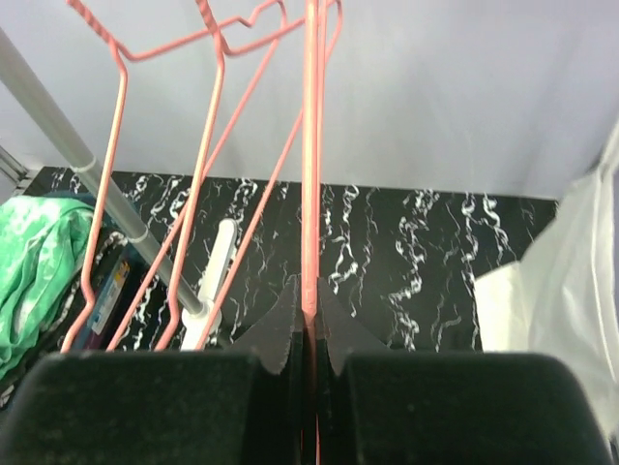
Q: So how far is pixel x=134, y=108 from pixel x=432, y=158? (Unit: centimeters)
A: 54 centimeters
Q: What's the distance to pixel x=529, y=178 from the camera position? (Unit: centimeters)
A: 66 centimeters
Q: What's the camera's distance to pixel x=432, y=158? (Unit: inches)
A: 26 inches
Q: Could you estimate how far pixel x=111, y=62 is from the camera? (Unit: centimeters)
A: 60 centimeters
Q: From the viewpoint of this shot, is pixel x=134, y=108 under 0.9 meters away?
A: yes
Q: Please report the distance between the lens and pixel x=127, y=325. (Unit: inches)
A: 25 inches
